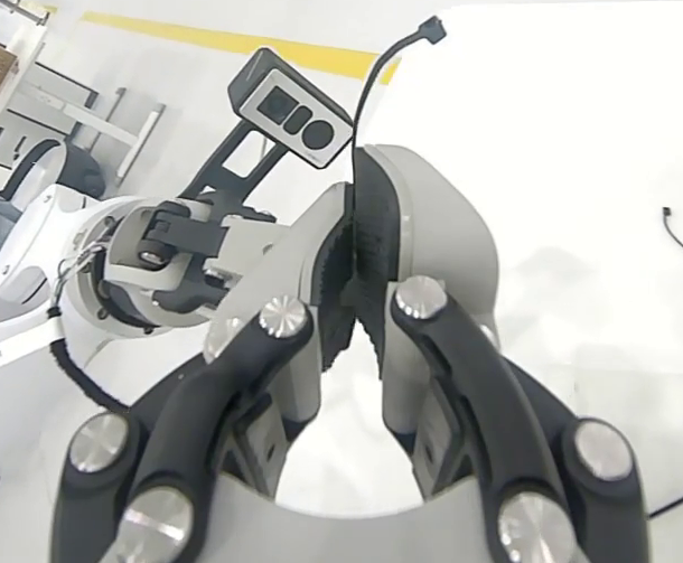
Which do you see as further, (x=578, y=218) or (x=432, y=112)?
(x=432, y=112)

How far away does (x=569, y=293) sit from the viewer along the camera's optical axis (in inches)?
12.90

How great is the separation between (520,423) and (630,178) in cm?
30.7

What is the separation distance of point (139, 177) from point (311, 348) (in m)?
2.572

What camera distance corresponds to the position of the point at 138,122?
8.548 ft

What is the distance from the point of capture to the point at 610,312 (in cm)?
30.9

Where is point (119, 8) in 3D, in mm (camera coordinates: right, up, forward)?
(-1693, 2078, 3453)

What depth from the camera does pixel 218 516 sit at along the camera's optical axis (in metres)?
0.070

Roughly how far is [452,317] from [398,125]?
1.340ft

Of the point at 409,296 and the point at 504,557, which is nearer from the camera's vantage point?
the point at 504,557

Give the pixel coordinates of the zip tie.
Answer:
(371, 77)

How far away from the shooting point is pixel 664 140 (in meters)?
0.307

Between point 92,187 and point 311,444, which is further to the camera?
point 92,187

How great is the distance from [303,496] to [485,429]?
38.5cm

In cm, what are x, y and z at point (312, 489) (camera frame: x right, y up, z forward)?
(-2.1, -15.2, 42.5)

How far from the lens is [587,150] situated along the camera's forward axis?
0.338m

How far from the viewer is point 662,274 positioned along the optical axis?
0.295m

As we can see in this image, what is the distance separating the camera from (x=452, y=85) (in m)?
0.431
